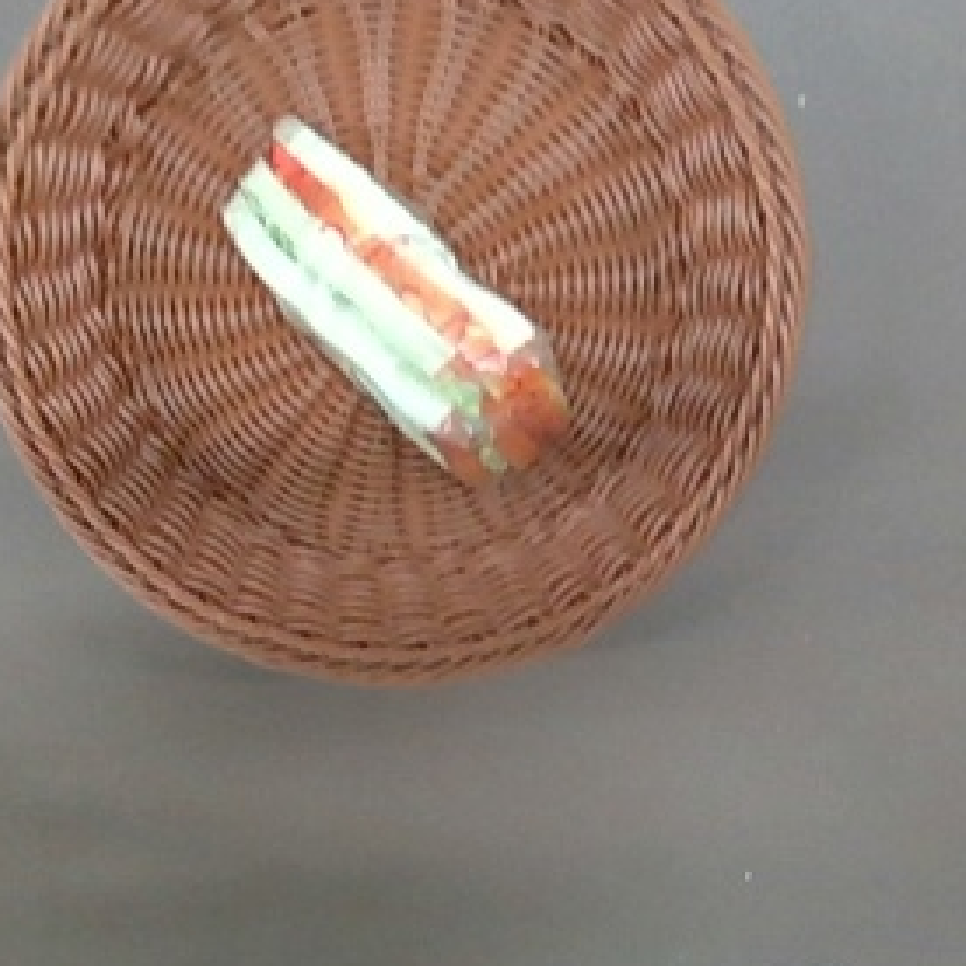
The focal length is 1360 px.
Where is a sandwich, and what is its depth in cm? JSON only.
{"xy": [390, 295], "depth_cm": 43.1}
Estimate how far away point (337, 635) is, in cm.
51.6
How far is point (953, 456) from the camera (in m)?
0.55
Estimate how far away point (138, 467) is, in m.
0.52
